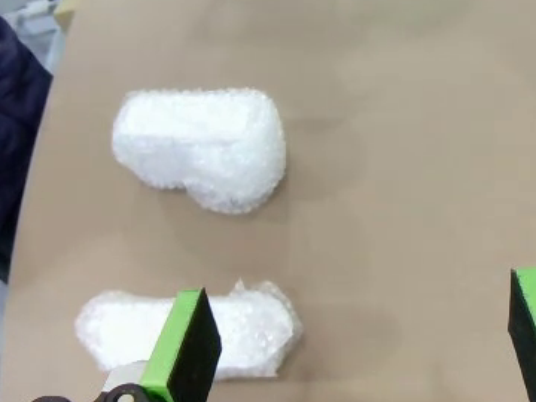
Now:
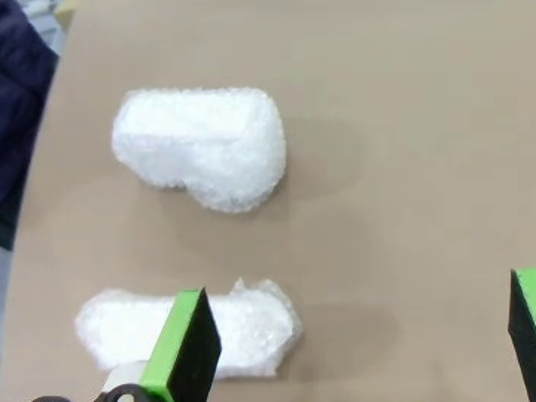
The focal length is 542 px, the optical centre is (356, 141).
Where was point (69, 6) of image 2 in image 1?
[68, 7]
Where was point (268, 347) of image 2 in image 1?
[269, 348]
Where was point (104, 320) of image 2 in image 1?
[104, 322]
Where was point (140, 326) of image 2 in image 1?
[140, 327]
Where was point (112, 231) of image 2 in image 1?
[112, 232]
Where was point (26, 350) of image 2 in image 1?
[26, 351]
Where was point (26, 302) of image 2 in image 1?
[26, 304]
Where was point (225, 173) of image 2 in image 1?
[225, 174]
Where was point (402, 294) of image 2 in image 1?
[402, 295]
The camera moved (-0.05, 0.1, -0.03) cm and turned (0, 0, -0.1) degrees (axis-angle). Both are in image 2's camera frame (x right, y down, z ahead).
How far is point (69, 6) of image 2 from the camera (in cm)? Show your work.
In image 1: (68, 7)
Lens distortion: too large to triangulate
Depth ≈ 156.9 cm
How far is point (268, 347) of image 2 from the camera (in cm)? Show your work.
In image 1: (269, 348)
Lens distortion: too large to triangulate
Depth ≈ 35.1 cm
